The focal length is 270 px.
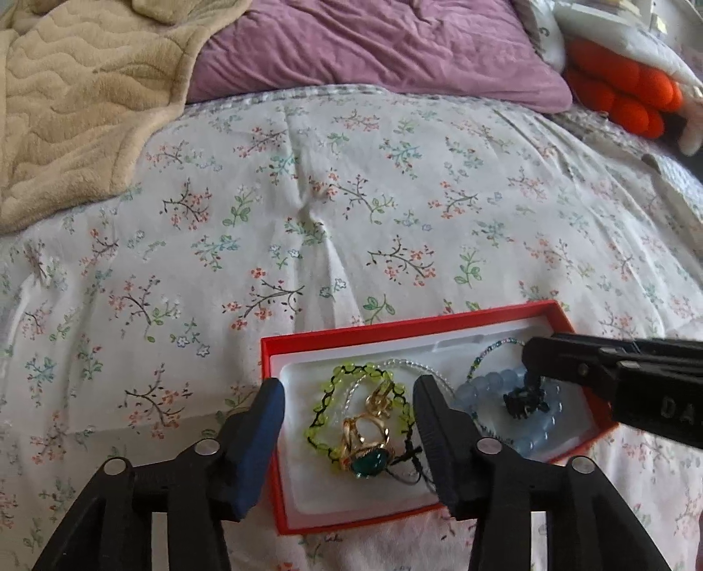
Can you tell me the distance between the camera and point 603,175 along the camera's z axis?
34.5 centimetres

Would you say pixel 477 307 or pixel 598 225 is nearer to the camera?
pixel 477 307

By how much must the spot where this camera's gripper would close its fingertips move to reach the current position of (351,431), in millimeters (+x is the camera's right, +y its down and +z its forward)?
(0, 27, 6)

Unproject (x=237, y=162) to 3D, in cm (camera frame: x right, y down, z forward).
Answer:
(-11.9, -13.7, 29.9)

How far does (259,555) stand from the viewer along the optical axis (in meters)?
0.123

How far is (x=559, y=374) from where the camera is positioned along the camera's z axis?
120 millimetres

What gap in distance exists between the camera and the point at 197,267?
0.793 ft

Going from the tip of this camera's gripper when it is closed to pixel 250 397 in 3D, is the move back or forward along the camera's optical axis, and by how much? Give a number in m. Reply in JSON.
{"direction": "forward", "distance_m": 0.050}

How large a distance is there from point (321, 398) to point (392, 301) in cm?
10.7

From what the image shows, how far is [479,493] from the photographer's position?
62 millimetres

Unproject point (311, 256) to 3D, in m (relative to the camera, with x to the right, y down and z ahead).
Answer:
(-0.032, -0.031, 0.254)

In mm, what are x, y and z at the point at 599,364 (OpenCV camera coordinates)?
(96, 27, 96)

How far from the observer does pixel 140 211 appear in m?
0.277

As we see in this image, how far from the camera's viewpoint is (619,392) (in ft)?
0.251

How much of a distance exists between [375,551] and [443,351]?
0.392 ft

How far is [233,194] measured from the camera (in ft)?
0.949

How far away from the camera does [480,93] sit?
19.75 inches

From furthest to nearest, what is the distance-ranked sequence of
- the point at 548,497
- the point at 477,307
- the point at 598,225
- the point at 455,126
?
the point at 455,126 > the point at 598,225 > the point at 477,307 > the point at 548,497

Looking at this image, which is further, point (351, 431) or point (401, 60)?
point (401, 60)

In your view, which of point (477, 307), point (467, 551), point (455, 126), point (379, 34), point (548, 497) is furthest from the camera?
point (379, 34)

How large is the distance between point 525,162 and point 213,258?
0.379m

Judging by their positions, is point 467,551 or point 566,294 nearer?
point 467,551

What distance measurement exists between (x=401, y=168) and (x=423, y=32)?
1.276ft

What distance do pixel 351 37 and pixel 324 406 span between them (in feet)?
1.899

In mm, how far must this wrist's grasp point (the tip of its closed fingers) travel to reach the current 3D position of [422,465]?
52

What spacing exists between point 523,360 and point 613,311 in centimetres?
19.3

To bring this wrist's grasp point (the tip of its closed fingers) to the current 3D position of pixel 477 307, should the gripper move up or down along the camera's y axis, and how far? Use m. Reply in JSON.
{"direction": "up", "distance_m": 0.026}
